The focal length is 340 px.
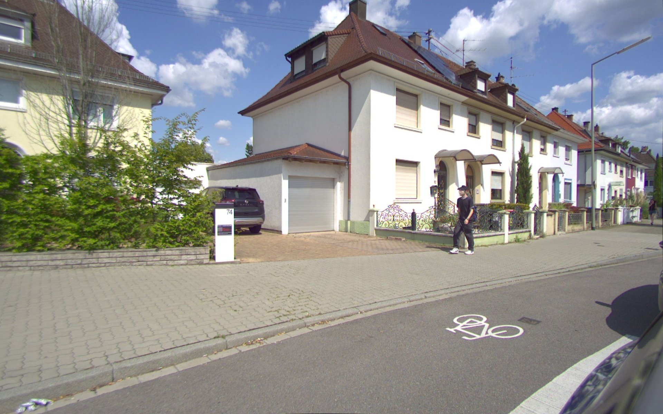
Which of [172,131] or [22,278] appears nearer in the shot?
[22,278]

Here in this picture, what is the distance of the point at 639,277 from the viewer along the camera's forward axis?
6.99m

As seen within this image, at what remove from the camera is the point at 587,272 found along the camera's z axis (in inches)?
296

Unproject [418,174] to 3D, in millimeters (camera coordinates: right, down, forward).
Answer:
(3957, -1219, 14894)

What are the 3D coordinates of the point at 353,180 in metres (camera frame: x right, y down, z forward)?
(1.04, -0.87, 13.54)

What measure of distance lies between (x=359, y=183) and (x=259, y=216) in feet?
13.2

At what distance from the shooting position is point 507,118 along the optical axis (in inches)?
791

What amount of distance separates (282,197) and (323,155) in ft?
7.52

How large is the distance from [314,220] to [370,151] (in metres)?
3.41

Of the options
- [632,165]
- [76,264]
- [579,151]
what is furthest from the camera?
[632,165]

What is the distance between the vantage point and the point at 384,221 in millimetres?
13276

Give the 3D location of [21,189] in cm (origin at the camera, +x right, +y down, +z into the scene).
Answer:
(-545, -24, 613)

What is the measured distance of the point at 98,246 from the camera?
20.9 feet

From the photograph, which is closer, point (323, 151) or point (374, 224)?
point (374, 224)

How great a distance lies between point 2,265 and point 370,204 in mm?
10102

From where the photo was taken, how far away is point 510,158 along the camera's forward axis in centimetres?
2034

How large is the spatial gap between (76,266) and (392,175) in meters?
10.5

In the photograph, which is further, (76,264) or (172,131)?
(172,131)

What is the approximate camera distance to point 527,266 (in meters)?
7.73

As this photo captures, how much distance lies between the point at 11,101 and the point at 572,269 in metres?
19.8

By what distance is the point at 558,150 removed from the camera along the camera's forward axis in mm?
25847

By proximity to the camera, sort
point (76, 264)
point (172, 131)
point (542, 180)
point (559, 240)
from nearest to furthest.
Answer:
point (76, 264) < point (172, 131) < point (559, 240) < point (542, 180)

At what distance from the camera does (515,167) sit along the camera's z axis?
20.8 metres
